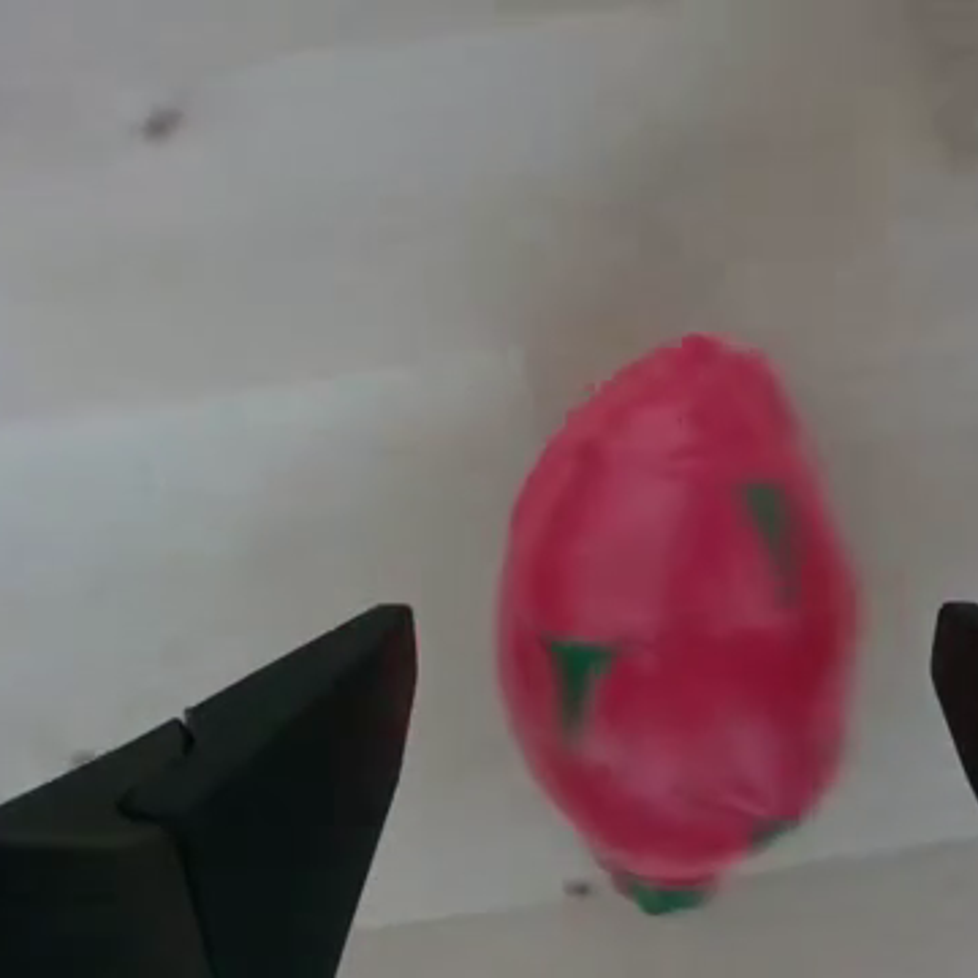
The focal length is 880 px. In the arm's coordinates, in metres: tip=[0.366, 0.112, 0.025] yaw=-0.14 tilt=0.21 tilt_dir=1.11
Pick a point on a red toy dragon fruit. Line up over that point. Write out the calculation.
Red toy dragon fruit: at (677, 596)
Spot straight below the gripper: (683, 650)
Error right in the image ≈ -0.001 m
Error up in the image ≈ 0.009 m
Image right, in the arm's axes = (cos(yaw), sin(yaw)) = (cos(-0.14), sin(-0.14)) = (0.990, -0.140)
Image up, in the arm's axes = (-sin(yaw), cos(yaw)) = (0.140, 0.990)
Move = error right * image right + error up * image up = -0.001 * (0.990, -0.140) + 0.009 * (0.140, 0.990) = (0.000, 0.009) m
Target = tip + move = (0.366, 0.112) + (0.000, 0.009) = (0.366, 0.121) m
Length of the move = sqrt(0.000^2 + 0.009^2) = 0.009 m
Already lined up (within 0.02 m)? 0.009 < 0.02, so yes
